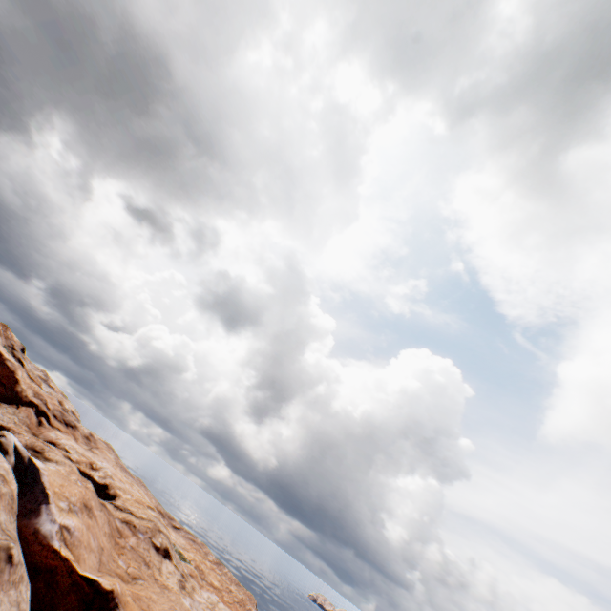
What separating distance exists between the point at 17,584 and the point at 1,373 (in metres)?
33.1

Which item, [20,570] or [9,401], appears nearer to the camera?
[20,570]

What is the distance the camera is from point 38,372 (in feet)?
180

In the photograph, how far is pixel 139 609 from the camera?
2169 centimetres

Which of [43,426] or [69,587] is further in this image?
[43,426]

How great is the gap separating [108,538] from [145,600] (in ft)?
19.2

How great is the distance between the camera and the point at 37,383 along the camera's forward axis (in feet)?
173

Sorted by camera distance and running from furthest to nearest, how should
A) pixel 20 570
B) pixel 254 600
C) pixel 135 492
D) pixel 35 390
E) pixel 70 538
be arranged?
pixel 254 600 > pixel 135 492 > pixel 35 390 > pixel 70 538 > pixel 20 570

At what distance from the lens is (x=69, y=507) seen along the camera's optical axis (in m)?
22.5

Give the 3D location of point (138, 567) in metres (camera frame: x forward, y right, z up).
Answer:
(26.75, -14.59, -22.95)

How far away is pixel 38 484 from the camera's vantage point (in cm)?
2189

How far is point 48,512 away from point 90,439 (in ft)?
106

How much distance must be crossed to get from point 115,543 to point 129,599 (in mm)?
8523

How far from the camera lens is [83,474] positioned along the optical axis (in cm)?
3338

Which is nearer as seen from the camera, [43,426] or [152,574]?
[152,574]

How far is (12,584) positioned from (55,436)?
31.4m

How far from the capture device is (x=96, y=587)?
61.3 ft

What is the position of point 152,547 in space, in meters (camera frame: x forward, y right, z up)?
(29.91, -15.00, -23.69)

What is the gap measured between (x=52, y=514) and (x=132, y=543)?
35.4 feet

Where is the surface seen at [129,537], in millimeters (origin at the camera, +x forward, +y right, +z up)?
(28359, -16351, -21580)

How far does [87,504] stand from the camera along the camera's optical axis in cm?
2484

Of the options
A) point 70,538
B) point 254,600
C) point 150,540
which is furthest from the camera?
point 254,600

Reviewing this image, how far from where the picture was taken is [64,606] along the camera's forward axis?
18.4m
